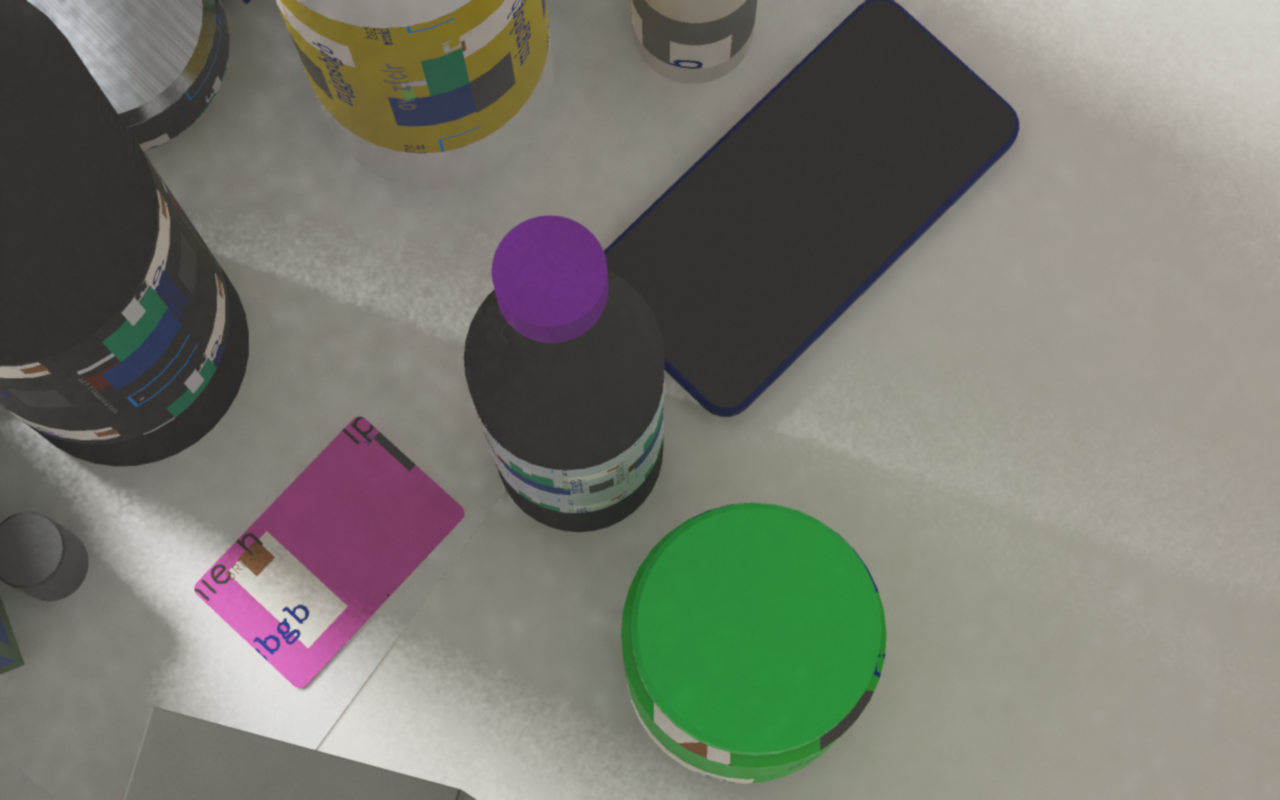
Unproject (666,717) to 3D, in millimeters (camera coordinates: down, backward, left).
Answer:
(97, -696, -8)

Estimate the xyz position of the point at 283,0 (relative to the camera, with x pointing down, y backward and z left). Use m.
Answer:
(-0.123, -0.700, 0.110)

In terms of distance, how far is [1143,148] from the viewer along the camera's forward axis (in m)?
0.836

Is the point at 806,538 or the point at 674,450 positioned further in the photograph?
the point at 674,450

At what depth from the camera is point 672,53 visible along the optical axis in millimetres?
816

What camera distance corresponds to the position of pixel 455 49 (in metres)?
0.711

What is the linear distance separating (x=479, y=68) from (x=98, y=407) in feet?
0.538

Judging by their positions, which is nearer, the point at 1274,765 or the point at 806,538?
the point at 806,538

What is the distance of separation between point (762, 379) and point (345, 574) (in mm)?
163

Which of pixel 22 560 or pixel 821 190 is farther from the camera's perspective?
pixel 821 190

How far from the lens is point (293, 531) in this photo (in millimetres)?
805

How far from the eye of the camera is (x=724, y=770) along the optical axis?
72.4 cm

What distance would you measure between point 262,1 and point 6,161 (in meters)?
0.295

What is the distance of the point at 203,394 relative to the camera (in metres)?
0.780

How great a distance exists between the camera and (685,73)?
2.732ft

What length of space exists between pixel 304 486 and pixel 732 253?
0.175m

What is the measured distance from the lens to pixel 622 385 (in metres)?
0.654

